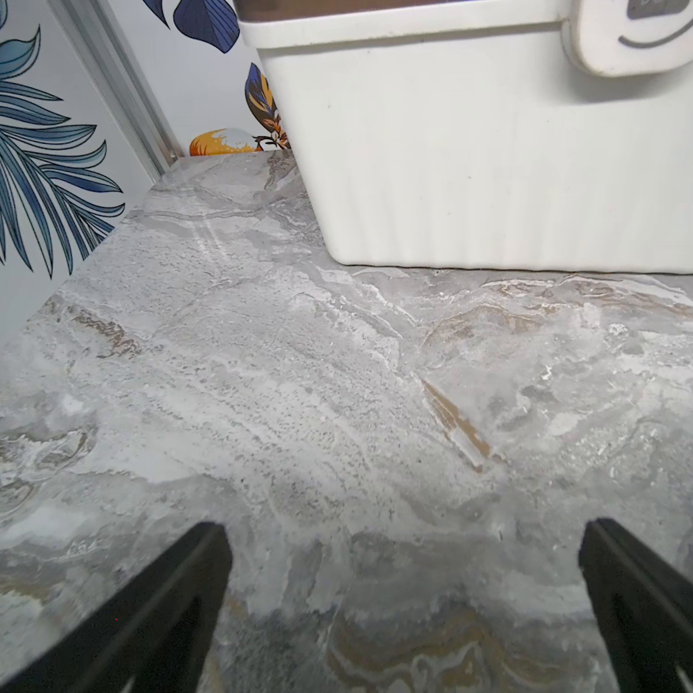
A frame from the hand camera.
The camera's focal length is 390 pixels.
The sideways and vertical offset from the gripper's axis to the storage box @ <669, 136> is 11.1 centimeters to the right and 8.1 centimeters up.
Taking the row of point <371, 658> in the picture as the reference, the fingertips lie above it.
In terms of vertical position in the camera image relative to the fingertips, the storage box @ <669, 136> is further up.
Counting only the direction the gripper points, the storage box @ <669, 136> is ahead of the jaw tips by 11.5 centimeters.
